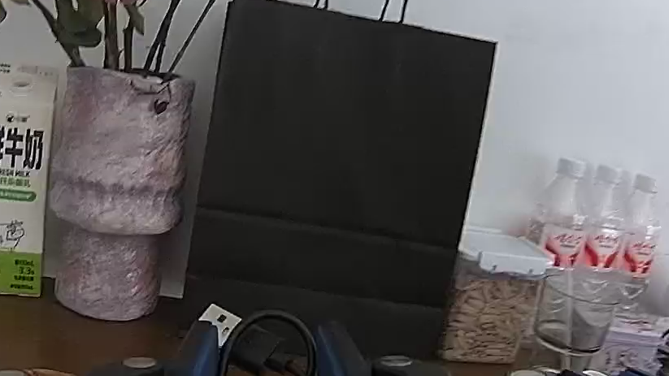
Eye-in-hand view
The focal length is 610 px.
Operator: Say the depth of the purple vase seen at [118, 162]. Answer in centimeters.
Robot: about 53.3 centimeters
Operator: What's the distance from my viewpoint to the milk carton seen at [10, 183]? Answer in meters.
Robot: about 0.560 meters
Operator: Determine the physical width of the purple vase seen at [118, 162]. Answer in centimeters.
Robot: about 12.8 centimeters
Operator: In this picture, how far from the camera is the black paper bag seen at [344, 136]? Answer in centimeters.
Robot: about 55.4 centimeters
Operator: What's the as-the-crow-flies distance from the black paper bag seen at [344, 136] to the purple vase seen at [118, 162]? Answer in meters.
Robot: about 0.206 meters
